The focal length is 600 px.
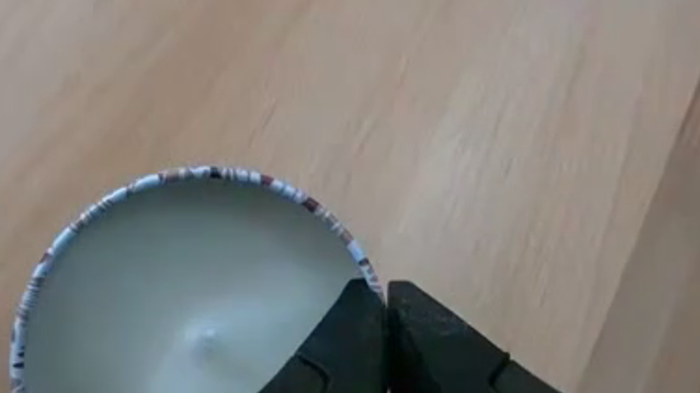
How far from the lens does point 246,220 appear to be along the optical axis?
0.365ft

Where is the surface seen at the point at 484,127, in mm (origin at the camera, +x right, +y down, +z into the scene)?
(35, -18, 158)

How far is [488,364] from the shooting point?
0.074 metres

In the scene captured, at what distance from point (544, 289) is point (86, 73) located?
0.402 ft

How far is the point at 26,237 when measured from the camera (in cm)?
13.0

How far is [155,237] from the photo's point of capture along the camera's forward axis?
109mm

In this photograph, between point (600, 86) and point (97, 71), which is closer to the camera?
point (97, 71)

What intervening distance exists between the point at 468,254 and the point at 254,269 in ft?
0.197

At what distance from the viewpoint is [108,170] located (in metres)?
0.136

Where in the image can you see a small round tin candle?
[183, 308]

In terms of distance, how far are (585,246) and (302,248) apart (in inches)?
3.27

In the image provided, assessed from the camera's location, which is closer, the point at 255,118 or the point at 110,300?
the point at 110,300

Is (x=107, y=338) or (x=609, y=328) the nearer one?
(x=107, y=338)

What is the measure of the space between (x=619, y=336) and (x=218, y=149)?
25.6 centimetres

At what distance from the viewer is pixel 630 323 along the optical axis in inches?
12.48

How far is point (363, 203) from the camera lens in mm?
147

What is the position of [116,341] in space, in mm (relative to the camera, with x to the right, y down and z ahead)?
(-42, 26, 105)

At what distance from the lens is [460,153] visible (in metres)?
0.155
